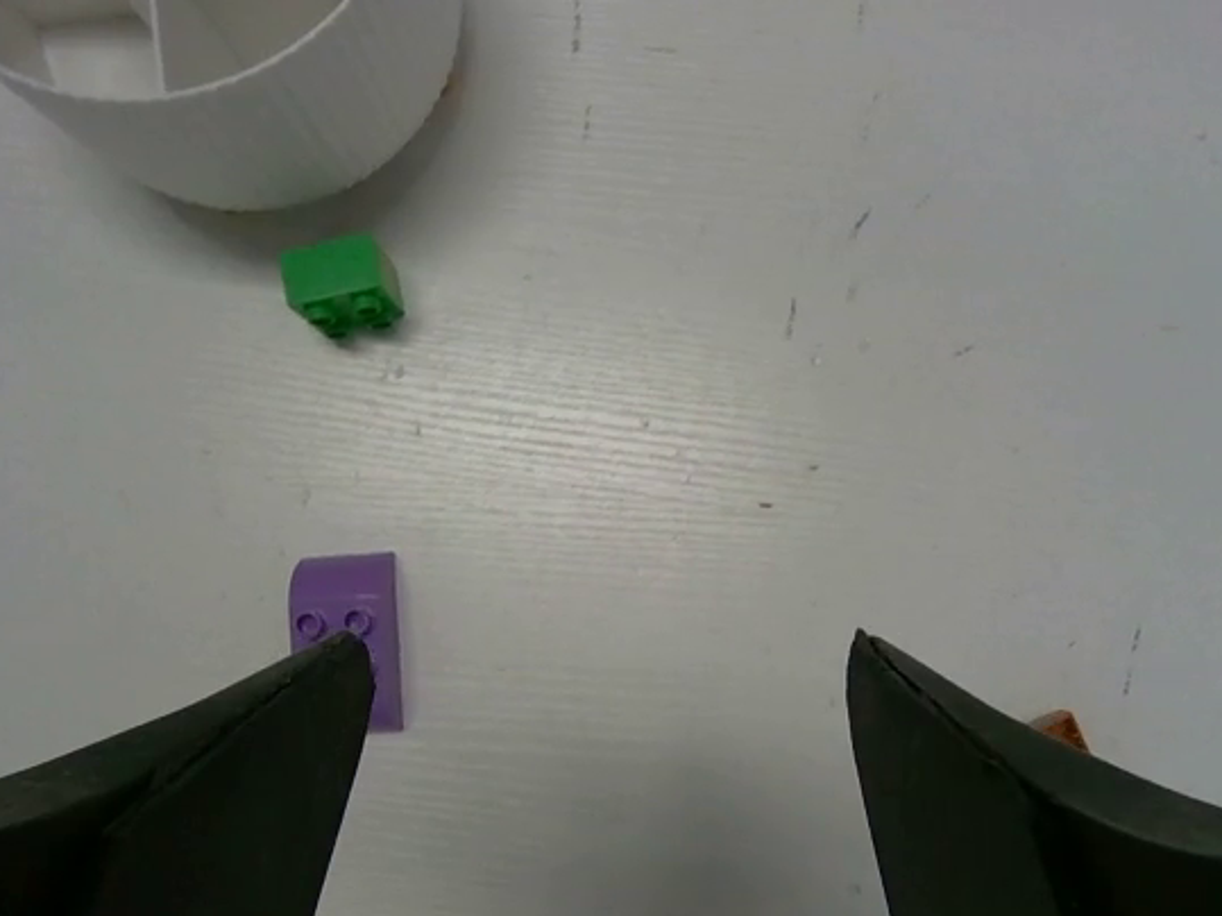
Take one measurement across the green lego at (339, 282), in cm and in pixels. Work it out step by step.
Actual size ~ 3.3 cm
Edges: (330, 242), (352, 332)
Apparent size = sqrt((352 - 330)**2 + (332 - 242)**2) = 93 px
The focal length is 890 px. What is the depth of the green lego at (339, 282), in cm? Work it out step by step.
Depth = focal length * actual size / apparent size = 890 * 3.3 / 93 = 31.6 cm
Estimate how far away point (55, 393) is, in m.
0.320
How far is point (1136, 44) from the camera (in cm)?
32.7
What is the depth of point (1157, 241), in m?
0.324
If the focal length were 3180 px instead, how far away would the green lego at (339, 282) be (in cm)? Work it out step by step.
Depth = focal length * actual size / apparent size = 3180 * 3.3 / 93 = 112.8 cm
